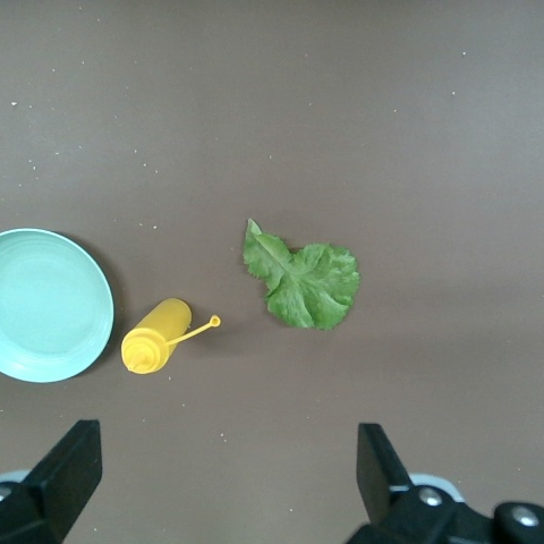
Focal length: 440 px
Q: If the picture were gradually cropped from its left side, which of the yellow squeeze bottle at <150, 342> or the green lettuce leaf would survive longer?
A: The green lettuce leaf
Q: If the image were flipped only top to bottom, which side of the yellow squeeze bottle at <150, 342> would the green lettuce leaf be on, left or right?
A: Right
